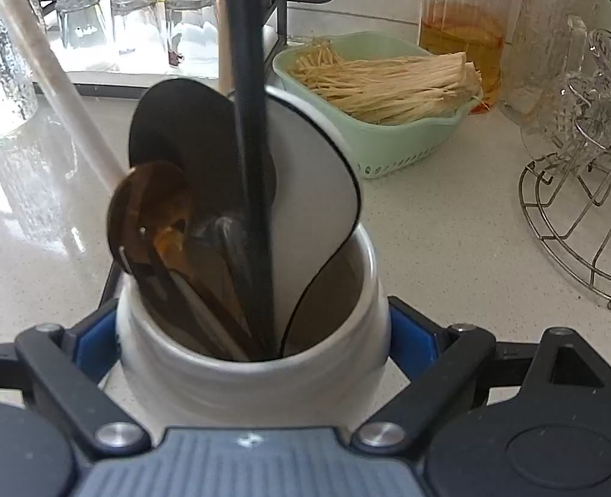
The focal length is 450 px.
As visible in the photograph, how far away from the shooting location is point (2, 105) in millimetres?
345

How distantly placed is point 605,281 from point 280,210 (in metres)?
0.295

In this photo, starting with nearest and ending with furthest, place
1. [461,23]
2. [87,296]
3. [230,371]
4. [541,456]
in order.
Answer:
[541,456], [230,371], [87,296], [461,23]

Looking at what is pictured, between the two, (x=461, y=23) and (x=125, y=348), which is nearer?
(x=125, y=348)

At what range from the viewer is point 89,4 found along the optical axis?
0.388m

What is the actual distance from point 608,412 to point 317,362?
0.058 metres

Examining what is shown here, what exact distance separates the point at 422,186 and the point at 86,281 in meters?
0.248

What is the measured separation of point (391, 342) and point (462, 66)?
0.233m

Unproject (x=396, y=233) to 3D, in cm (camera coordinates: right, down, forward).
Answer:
(6.2, -1.0, 29.9)

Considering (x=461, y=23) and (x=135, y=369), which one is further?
(x=461, y=23)

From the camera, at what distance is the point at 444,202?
32.1 centimetres

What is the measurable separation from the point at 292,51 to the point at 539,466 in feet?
1.152

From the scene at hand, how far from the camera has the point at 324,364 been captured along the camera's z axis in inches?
3.57

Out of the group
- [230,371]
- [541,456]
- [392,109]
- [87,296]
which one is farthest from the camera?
[392,109]

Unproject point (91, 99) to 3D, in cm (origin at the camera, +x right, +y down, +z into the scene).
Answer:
(-21.5, -14.9, 39.8)

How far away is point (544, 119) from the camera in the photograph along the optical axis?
388mm

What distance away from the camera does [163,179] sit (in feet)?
0.291

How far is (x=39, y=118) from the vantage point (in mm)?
380

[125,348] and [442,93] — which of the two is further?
[442,93]

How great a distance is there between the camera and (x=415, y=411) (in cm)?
6.7

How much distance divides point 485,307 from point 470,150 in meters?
0.164

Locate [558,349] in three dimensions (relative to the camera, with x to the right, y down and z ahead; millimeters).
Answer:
(53, 22, 81)

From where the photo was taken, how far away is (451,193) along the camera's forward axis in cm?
32.8
